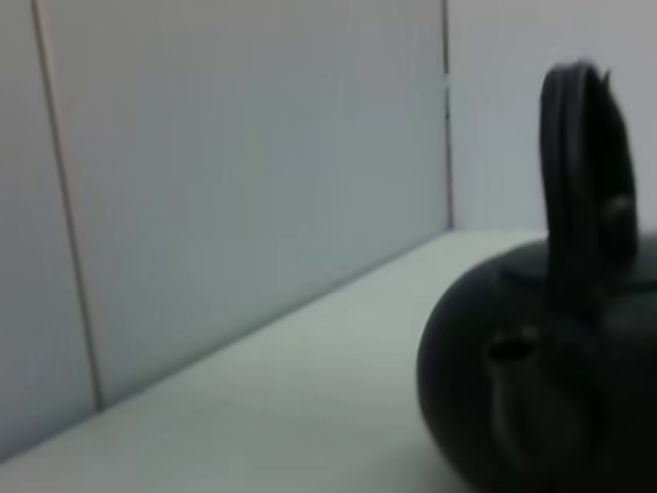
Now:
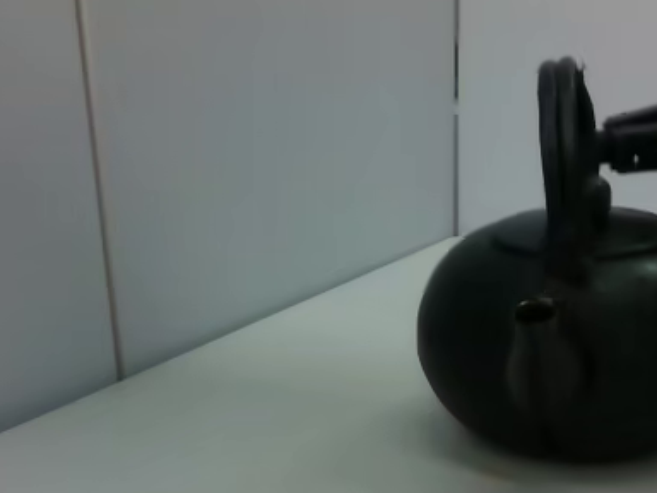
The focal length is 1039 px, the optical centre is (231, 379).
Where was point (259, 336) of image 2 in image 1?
[249, 354]
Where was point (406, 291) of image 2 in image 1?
[406, 299]
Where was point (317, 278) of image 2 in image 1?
[310, 285]
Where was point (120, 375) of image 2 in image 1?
[100, 404]
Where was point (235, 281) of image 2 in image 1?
[222, 294]
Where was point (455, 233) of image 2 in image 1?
[451, 226]
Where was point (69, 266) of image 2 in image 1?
[38, 288]
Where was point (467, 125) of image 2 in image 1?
[466, 114]
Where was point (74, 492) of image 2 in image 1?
out of view
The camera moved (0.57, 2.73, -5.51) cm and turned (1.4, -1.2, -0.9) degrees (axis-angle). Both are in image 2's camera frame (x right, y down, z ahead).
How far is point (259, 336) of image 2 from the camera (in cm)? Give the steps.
Same point in image 1: (249, 354)
Lens distortion: small
With the camera's turn undone = (249, 354) rotated by (-1.4, 1.2, 0.9) degrees = (271, 380)
Parallax in y = 380 - 336 = 44 px
Pixels from centre = 380 - 379 = 1 px
Depth = (focal length * move down - pixels from centre * move ahead) / parallax = (1039 * 2.73 - 1 * (-5.51)) / 44 = (2836.47 - (-5.51)) / 44 = 2841.98 / 44 = 64.6 cm
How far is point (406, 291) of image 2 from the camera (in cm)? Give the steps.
Same point in image 1: (406, 299)
Lens distortion: small
With the camera's turn undone = (406, 299) rotated by (-1.4, 1.2, 0.9) degrees = (429, 327)
Parallax in y = 327 - 291 = 36 px
Pixels from centre = 327 - 379 = -52 px
Depth = (focal length * move down - pixels from centre * move ahead) / parallax = (1039 * 2.73 - (-52) * (-5.51)) / 36 = (2836.47 - 286.52) / 36 = 2549.95 / 36 = 70.8 cm
